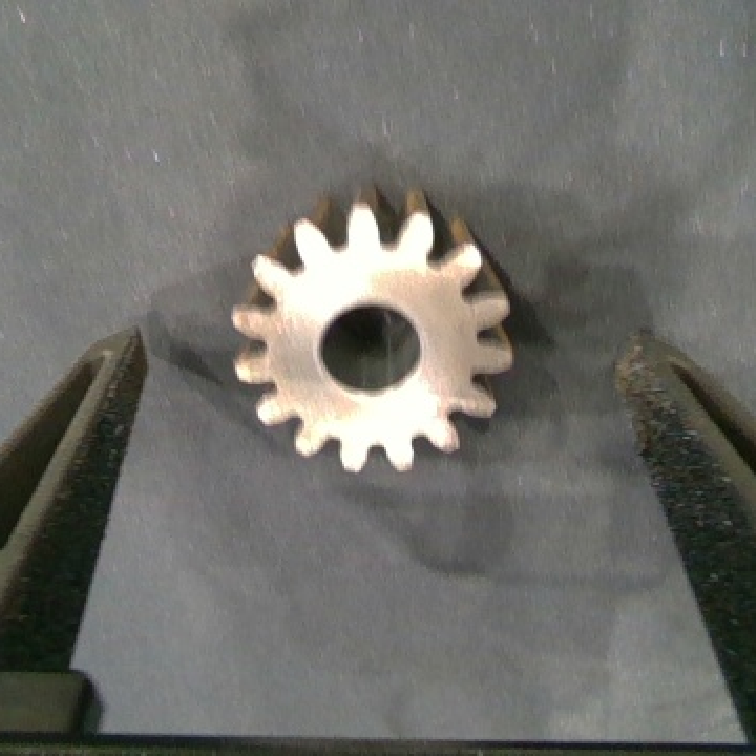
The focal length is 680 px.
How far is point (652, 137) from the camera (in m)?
0.110
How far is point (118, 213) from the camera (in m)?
0.121
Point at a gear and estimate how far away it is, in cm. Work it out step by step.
Location: (414, 303)
Edges: (303, 222), (437, 448)
Apparent size = √((437 - 303)² + (448 - 222)²) = 263 px
True size ≈ 4.1 cm
Depth = focal length × true size / apparent size = 680 × 4.1 / 263 = 10.6 cm
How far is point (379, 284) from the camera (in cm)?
10.0
